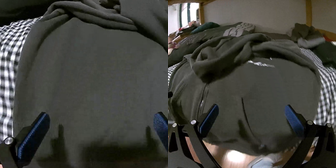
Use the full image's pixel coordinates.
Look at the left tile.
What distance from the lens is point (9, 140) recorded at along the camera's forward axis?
0.232 ft

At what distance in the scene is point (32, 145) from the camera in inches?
3.12

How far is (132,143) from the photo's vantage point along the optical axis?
11.1cm

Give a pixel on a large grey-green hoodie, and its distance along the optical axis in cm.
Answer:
(114, 76), 14.9 cm

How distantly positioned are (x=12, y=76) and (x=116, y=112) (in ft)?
0.460

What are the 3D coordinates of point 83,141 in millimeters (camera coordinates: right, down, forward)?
(-2, 55, 114)

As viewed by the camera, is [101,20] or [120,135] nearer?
[120,135]

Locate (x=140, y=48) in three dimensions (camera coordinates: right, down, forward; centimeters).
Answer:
(8.2, -5.2, 17.0)

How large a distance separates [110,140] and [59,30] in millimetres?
164

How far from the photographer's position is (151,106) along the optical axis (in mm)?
131

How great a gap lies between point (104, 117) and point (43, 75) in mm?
85

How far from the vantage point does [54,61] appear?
15.7 centimetres

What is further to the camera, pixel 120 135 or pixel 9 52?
pixel 9 52

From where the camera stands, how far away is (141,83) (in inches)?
5.69

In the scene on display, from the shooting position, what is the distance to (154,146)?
108 millimetres

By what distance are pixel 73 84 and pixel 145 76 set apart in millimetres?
91

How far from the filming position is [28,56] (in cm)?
15.3

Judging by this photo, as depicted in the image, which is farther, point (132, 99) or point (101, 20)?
point (101, 20)
